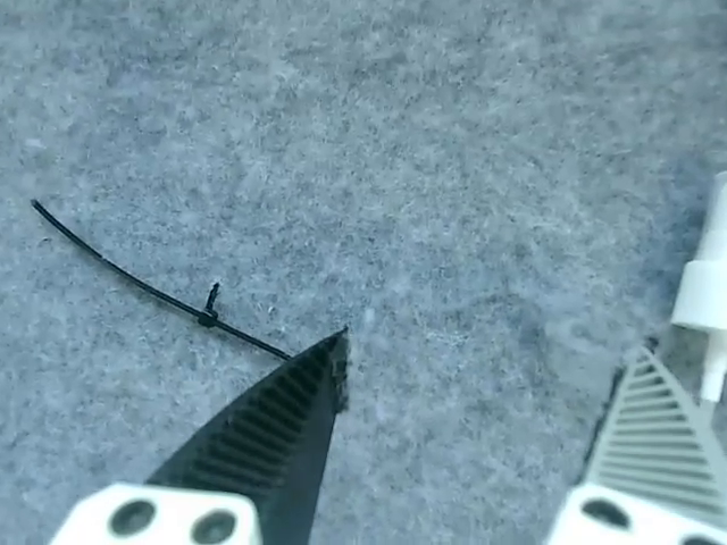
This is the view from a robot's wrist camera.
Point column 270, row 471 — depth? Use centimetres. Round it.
9 centimetres

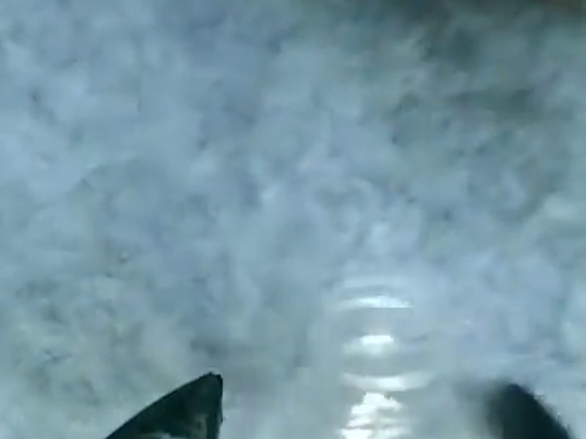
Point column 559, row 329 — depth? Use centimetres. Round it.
11 centimetres

